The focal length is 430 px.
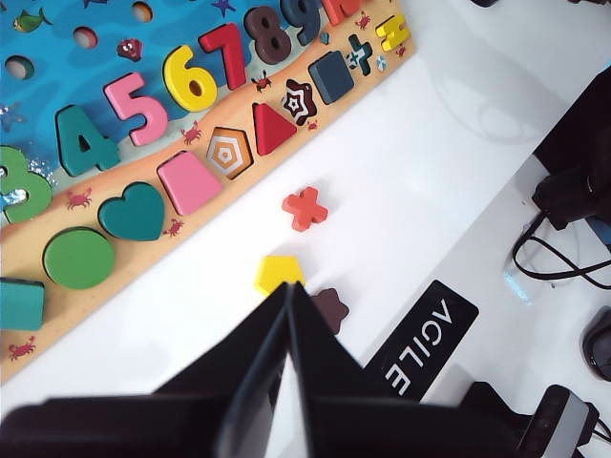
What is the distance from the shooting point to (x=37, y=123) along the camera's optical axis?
8.88 inches

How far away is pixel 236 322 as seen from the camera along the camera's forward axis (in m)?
0.28

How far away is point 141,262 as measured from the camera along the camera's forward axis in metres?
0.26

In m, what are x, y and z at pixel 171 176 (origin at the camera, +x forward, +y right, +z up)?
(0.264, -0.086, 0.033)

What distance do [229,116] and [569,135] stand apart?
0.47m

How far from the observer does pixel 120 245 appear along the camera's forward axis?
254mm

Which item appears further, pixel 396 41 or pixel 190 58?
pixel 396 41

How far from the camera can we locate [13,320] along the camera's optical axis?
0.22 meters

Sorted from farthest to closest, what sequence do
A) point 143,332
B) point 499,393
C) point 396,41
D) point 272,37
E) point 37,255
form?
point 499,393 → point 396,41 → point 272,37 → point 143,332 → point 37,255

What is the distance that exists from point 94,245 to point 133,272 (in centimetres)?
2.8

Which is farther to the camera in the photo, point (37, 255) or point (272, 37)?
point (272, 37)

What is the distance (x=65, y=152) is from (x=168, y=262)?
8.5 cm

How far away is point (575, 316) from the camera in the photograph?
53.6cm

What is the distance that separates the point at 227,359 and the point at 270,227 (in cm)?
23.5

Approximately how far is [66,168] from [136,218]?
4.4 centimetres

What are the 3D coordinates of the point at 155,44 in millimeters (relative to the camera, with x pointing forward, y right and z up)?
(263, -95, 112)

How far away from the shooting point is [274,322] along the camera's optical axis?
93 mm

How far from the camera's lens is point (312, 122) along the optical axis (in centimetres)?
33.9

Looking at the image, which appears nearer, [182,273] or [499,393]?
[182,273]

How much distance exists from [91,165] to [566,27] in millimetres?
614

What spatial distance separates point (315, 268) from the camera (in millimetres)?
320

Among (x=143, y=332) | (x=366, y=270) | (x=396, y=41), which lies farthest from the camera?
(x=396, y=41)

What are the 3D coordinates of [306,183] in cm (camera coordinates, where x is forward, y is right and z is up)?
(33.3, -0.5, 3.6)
